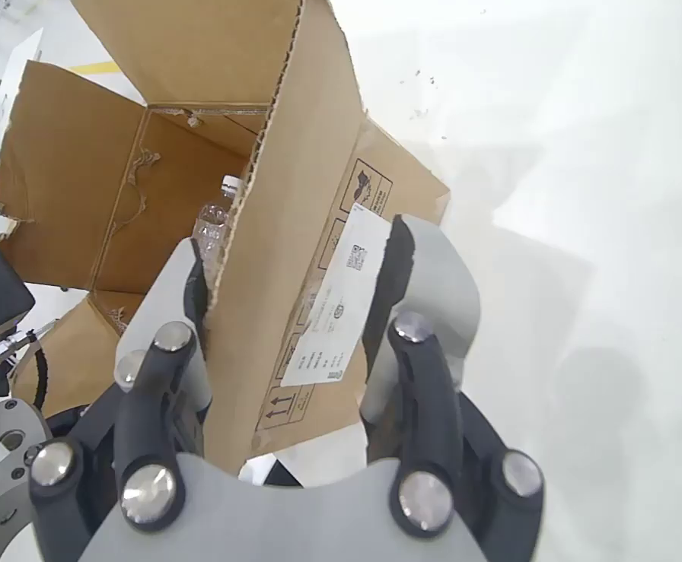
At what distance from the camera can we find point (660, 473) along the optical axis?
241 mm

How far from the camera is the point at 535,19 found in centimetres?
29.9

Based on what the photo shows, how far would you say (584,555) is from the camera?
0.26m

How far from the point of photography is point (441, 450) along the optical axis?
2.74 inches

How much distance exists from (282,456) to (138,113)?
1.321ft

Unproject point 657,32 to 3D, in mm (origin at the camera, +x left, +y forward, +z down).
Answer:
(-231, 252, -178)

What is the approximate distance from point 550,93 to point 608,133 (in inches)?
2.19

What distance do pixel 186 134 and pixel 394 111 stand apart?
0.763 feet

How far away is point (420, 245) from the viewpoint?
0.331ft

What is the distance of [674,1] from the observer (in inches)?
9.64

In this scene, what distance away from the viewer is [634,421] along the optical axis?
25.2 centimetres

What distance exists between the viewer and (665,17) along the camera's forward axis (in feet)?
0.82

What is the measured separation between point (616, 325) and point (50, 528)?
31.1 centimetres

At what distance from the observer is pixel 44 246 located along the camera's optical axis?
1.122ft

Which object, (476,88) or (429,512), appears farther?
(476,88)

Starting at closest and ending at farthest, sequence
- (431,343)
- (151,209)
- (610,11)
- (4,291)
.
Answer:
(431,343) < (4,291) < (610,11) < (151,209)

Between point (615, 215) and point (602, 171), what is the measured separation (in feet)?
0.11

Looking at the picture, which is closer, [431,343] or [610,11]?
[431,343]

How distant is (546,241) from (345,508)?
0.931 feet

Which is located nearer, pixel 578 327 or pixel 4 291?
pixel 4 291

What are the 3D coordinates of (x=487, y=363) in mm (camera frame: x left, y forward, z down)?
(-114, 306, 65)

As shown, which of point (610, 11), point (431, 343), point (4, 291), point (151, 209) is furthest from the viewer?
point (151, 209)

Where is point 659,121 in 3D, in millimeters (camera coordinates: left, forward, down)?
(-221, 252, -109)
